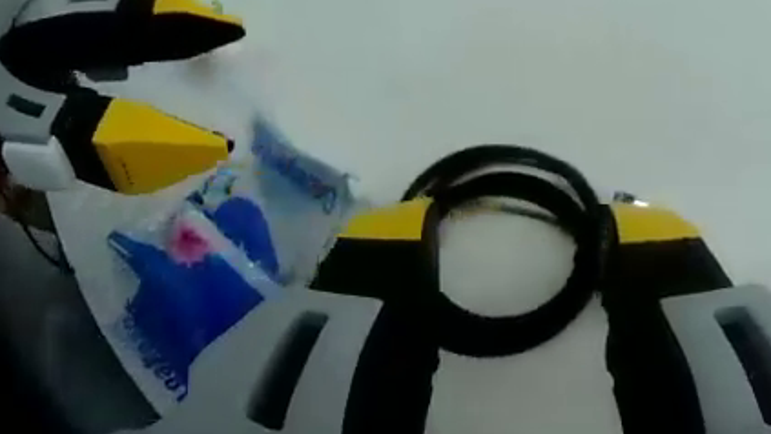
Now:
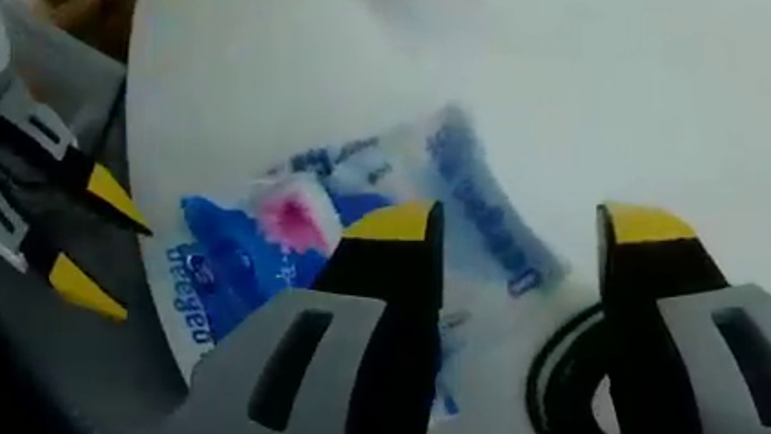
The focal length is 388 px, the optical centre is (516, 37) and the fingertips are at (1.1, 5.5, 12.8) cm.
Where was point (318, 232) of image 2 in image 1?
[217, 256]
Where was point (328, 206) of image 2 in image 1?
[216, 232]
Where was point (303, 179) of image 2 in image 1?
[192, 217]
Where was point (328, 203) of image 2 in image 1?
[214, 229]
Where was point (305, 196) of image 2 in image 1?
[195, 225]
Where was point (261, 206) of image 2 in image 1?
[166, 239]
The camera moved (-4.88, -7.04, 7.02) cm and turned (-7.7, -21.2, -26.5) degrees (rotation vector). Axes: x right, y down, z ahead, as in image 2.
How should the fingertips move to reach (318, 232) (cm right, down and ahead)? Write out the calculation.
Match in image 1: (217, 256)
Lens distortion: too large to triangulate
Estimated depth ≈ 14.8 cm
Right of the camera ≈ -9.3 cm
Down from the camera ≈ 9.2 cm
From the fingertips = (right, down, depth) - fingertips = (-9.3, 9.2, 14.8) - (1.1, 5.5, 12.8) = (-10.4, 3.7, 2.0) cm
Between the fingers? no
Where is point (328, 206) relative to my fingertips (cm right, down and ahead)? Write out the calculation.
Match in image 1: (216, 232)
Lens distortion: too large to triangulate
Estimated depth ≈ 15.8 cm
Right of the camera ≈ -9.0 cm
Down from the camera ≈ 8.2 cm
From the fingertips = (right, down, depth) - fingertips = (-9.0, 8.2, 15.8) - (1.1, 5.5, 12.8) = (-10.1, 2.7, 3.0) cm
Between the fingers? no
